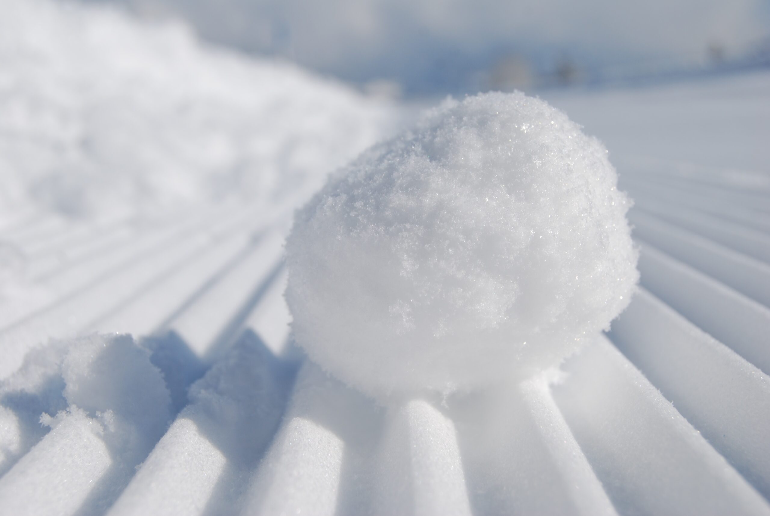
Query: Tell me how wide the snowball near (461, 250) is. I need it in centimeters.
Result: 9.0
Query: Say the depth of the snowball near (461, 250). I need it in centimeters.
Result: 14.2
